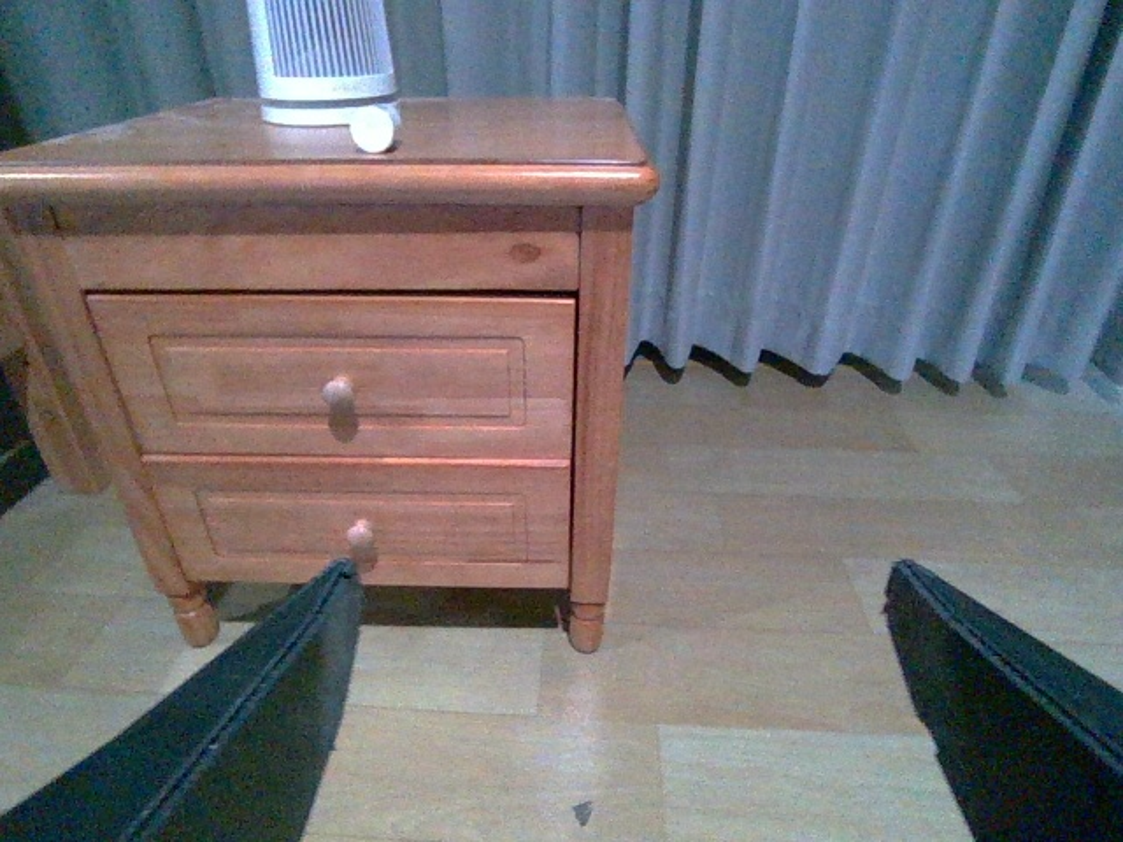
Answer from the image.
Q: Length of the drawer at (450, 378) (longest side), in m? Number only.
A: 0.382
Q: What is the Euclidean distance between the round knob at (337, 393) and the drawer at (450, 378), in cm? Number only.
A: 9.2
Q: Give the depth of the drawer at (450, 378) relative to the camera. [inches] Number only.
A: 22.5
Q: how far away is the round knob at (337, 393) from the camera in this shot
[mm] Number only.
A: 566
